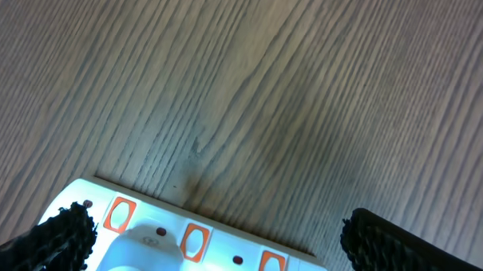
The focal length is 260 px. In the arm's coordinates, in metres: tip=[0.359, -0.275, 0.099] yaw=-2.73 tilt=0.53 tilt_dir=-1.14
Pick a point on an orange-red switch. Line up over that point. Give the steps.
Orange-red switch: at (124, 206)
Where the gripper would land: (226, 185)
Gap right in the image ~ -0.071 m
Gap up in the image ~ -0.013 m
Image right, in the arm's axes = (cos(yaw), sin(yaw)) = (cos(-2.73), sin(-2.73)) = (-0.916, -0.400)
Image up, in the arm's axes = (-sin(yaw), cos(yaw)) = (0.400, -0.916)
Move = gap right * image right + gap up * image up = -0.071 * (-0.916, -0.400) + (-0.013) * (0.400, -0.916) = (0.060, 0.040) m
Target = tip + move = (0.359, -0.275) + (0.060, 0.040) = (0.419, -0.235) m
Distance to move = sqrt(0.060**2 + 0.040**2) = 0.072 m
Lined up before moving (within 0.02 m)? 0.072 >= 0.02, so no
